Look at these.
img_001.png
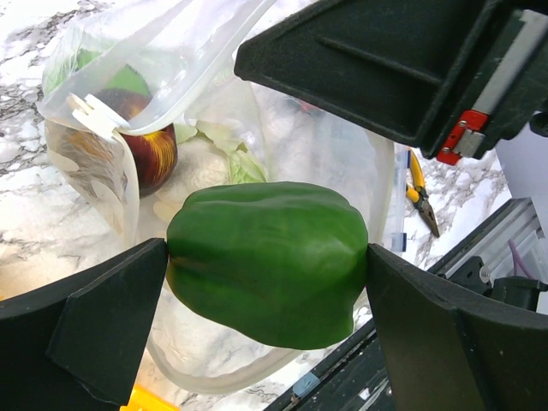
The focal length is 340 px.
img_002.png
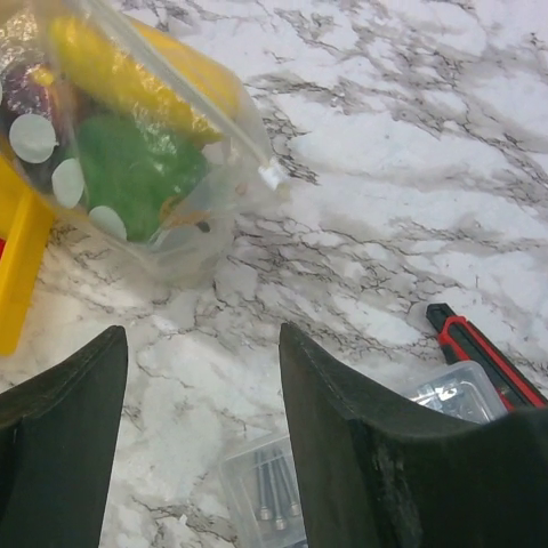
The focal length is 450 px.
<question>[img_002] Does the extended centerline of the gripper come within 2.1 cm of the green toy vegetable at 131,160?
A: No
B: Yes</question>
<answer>A</answer>
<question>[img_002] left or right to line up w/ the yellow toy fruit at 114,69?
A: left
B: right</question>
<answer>A</answer>
